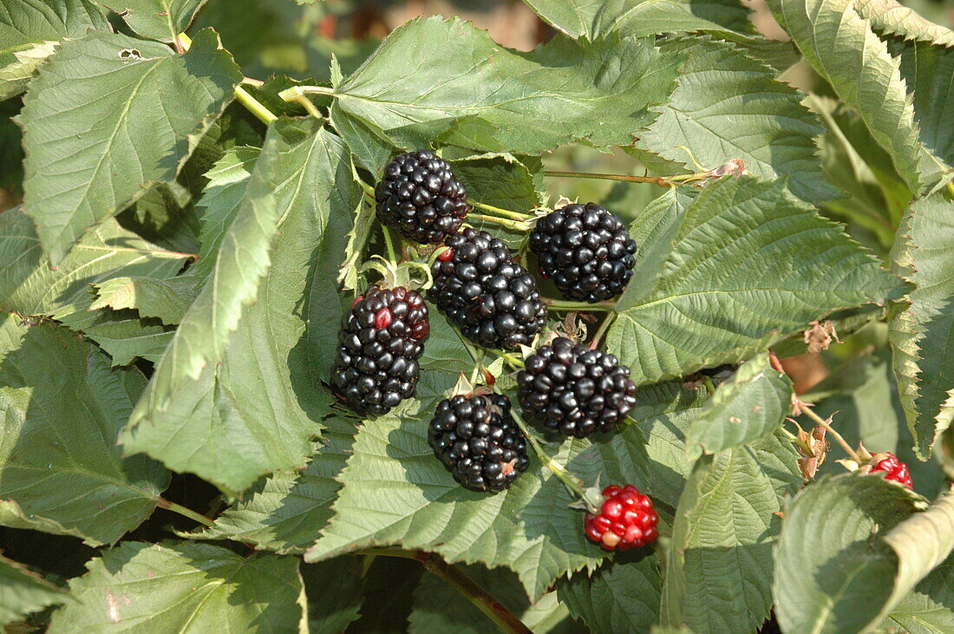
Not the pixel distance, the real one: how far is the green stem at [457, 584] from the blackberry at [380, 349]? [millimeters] 66 mm
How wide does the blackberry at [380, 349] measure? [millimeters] 16 mm
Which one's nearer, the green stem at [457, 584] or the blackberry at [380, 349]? The blackberry
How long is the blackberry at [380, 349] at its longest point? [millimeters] 26 mm
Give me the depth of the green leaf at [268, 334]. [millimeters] 214 mm
